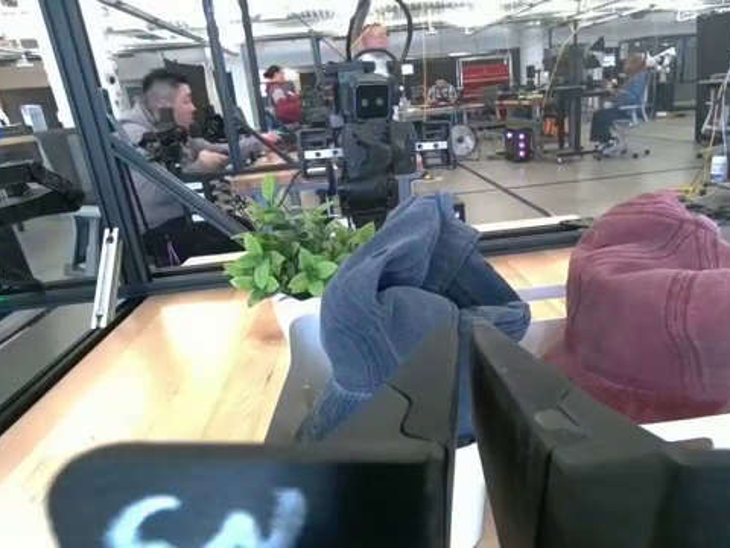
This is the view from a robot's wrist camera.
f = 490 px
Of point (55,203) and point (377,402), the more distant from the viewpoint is point (55,203).
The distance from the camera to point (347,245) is 50 centimeters.
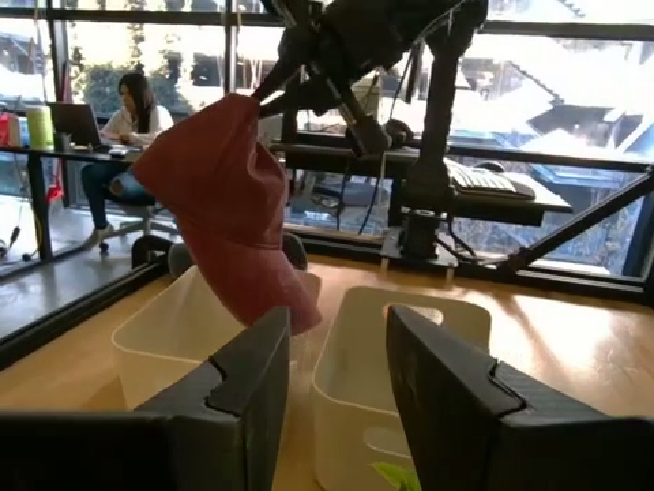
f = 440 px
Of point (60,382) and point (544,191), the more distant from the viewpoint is point (544,191).
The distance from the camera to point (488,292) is 70 centimeters.
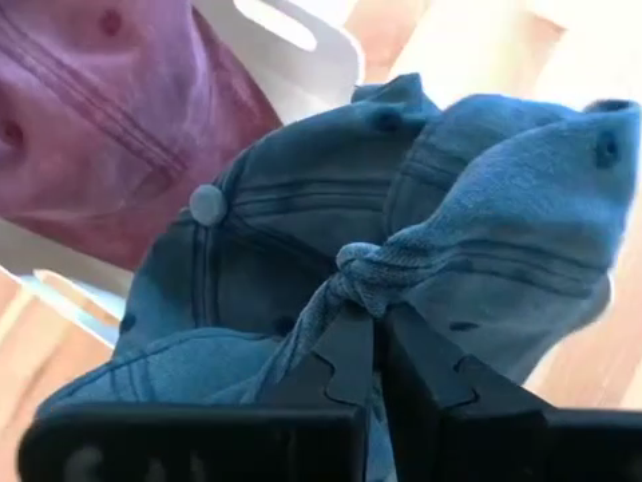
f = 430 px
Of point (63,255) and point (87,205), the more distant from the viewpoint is point (63,255).
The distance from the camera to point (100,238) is 23 centimeters.
